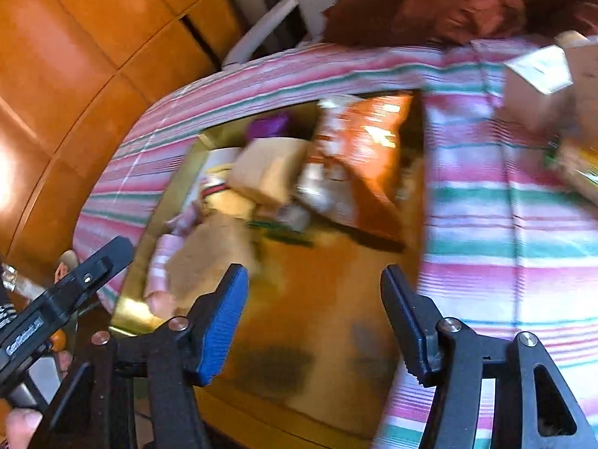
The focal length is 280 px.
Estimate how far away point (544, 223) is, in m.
0.152
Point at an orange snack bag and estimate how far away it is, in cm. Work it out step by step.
Pixel: (348, 177)
Edges: (306, 162), (397, 168)
Size in the image = sqrt((397 - 306)^2 + (168 - 162)^2) = 91 px
Actual size ≈ 6.4 cm
Depth = focal length * actual size / size in the image = 280 * 6.4 / 91 = 19.7 cm
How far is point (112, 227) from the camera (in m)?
0.429
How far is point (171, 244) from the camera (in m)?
0.247
